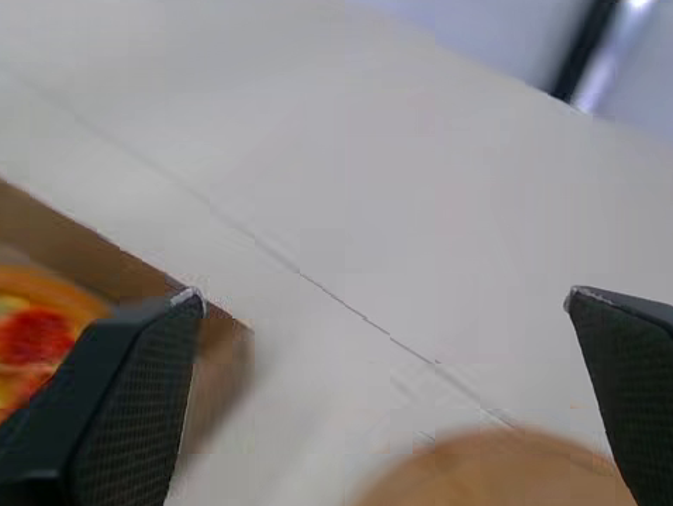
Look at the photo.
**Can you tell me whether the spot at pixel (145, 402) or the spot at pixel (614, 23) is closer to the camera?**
spot at pixel (145, 402)

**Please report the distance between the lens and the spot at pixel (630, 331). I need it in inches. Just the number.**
3.2

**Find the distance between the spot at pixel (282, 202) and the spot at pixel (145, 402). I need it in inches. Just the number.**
13.1

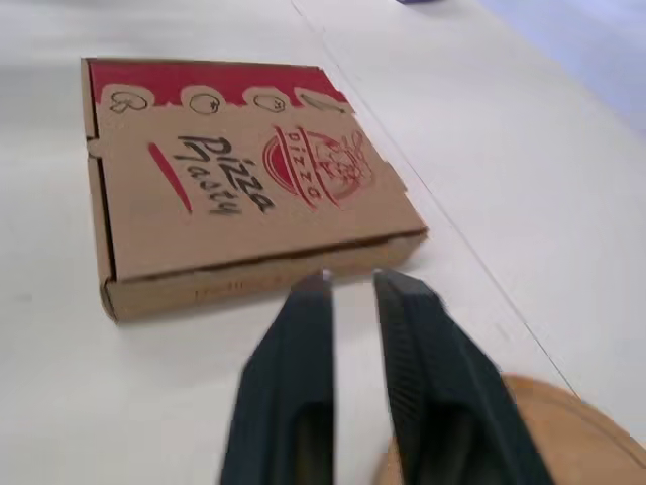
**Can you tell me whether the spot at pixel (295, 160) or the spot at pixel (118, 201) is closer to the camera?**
spot at pixel (118, 201)

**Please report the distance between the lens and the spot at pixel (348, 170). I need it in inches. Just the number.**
10.8

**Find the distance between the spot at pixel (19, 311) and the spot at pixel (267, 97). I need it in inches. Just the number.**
8.0

